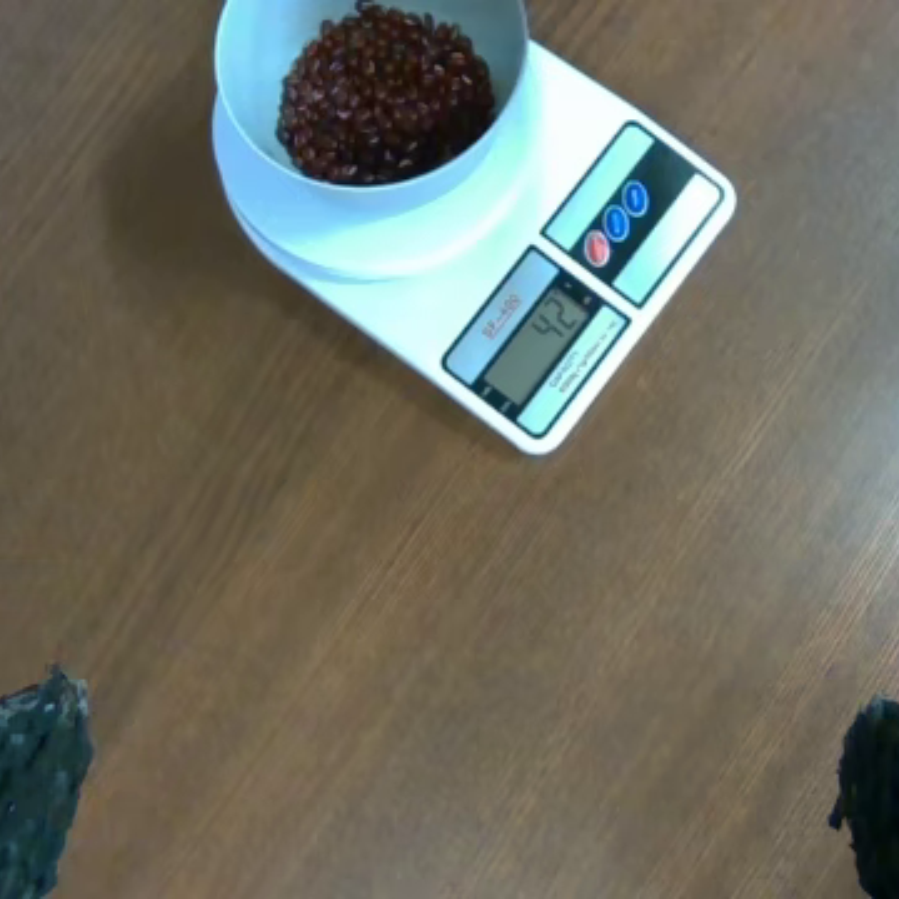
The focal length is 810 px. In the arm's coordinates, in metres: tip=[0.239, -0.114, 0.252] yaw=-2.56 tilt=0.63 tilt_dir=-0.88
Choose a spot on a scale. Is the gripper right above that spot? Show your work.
Scale: at (508, 283)
Spot straight below the gripper: (525, 629)
Error right in the picture ≈ -0.006 m
Error up in the picture ≈ 0.149 m
Picture right, in the arm's axes = (cos(yaw), sin(yaw)) = (cos(-2.56), sin(-2.56)) = (-0.836, -0.549)
Picture up, in the arm's axes = (-sin(yaw), cos(yaw)) = (0.549, -0.836)
Move = error right × picture right + error up × picture up = -0.006 × (-0.836, -0.549) + 0.149 × (0.549, -0.836) = (0.087, -0.121) m
Goal = tip + move = (0.239, -0.114) + (0.087, -0.121) = (0.326, -0.235) m
Length of the move = √(0.087² + (-0.121)²) = 0.149 m
Lined up (within 0.02 m)? 0.149 ≥ 0.02, so no
